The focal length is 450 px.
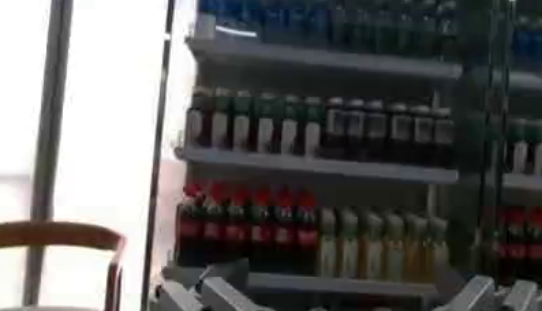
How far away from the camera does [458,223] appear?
4.419 feet

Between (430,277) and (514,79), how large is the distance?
2.268 feet

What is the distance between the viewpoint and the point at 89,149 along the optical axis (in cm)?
200.0

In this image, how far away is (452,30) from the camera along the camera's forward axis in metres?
1.444

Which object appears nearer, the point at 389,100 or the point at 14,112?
the point at 389,100

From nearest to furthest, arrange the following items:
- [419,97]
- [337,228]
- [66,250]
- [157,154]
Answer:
[157,154], [337,228], [419,97], [66,250]

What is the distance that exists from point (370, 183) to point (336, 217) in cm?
34.1

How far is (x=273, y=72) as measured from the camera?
1656 mm

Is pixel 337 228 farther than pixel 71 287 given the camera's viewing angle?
No

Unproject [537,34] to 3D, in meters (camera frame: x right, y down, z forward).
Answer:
(0.907, -0.412, 1.448)

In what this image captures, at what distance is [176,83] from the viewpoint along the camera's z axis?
1411mm

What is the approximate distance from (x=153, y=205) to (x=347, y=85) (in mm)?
802

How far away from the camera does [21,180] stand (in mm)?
2011

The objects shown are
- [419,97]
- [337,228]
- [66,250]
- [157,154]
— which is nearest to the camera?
[157,154]

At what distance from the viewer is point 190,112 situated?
1.410m

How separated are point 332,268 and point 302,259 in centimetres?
9.6

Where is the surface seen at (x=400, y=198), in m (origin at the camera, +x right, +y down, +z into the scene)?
(0.504, 0.166, 1.703)

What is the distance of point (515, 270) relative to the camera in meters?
1.382

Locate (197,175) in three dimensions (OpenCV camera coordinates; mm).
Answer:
(-268, 74, 1708)

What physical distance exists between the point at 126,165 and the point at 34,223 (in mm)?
411

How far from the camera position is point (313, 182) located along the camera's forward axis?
5.515 feet

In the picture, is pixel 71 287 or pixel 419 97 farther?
pixel 71 287

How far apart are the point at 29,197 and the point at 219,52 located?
1.148 m
